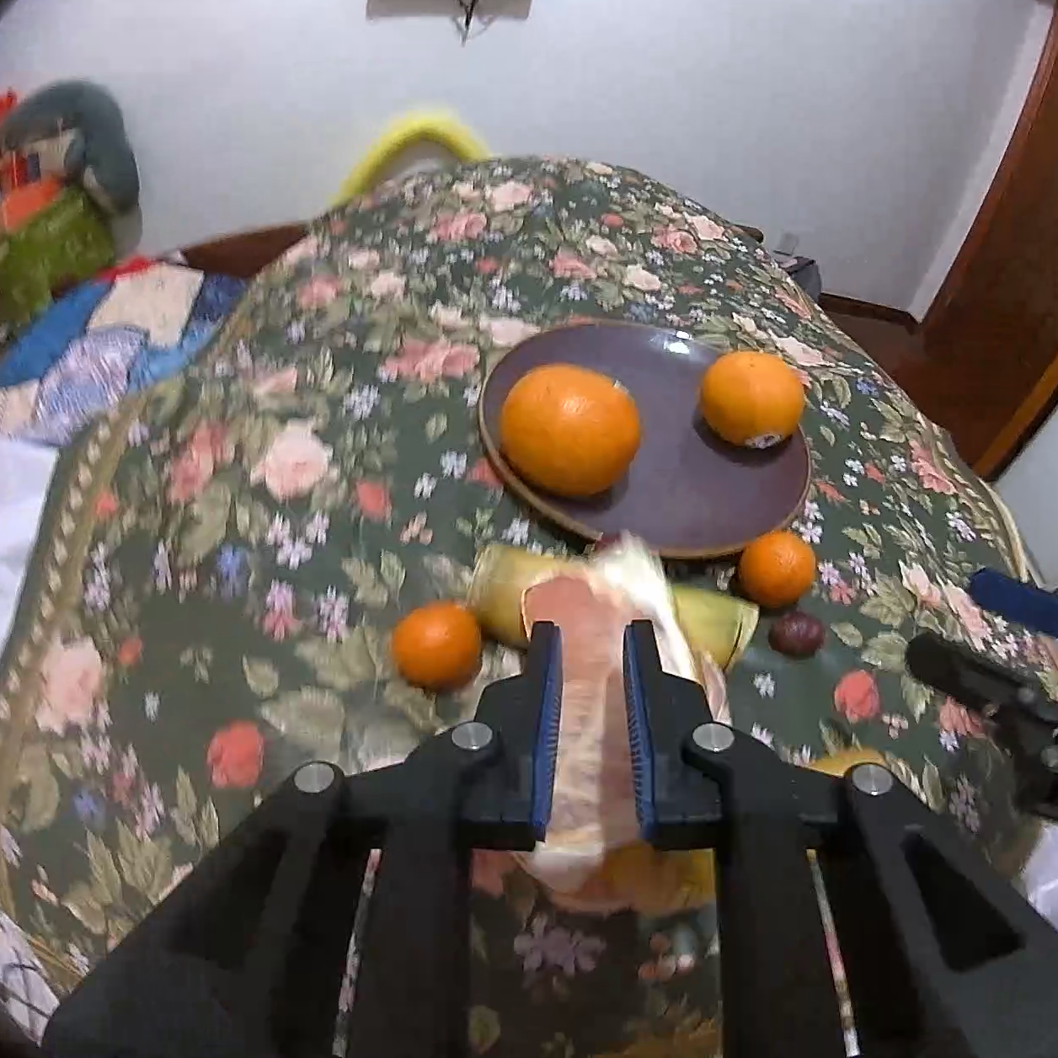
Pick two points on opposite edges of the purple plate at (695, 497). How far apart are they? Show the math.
Real size ~ 19.3 cm
Edge pixels: (480, 399), (810, 475)
Apparent size = sqrt((810 - 480)**2 + (475 - 399)**2) = 339 px
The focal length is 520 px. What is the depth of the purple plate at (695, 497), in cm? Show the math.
Distance = focal length * real size / apparent size = 520 * 19.3 / 339 = 29.6 cm
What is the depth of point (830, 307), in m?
1.940
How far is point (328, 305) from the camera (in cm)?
40.1
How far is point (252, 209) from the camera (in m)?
1.042
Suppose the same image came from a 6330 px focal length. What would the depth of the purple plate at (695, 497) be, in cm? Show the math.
Distance = focal length * real size / apparent size = 6330 * 19.3 / 339 = 360.4 cm
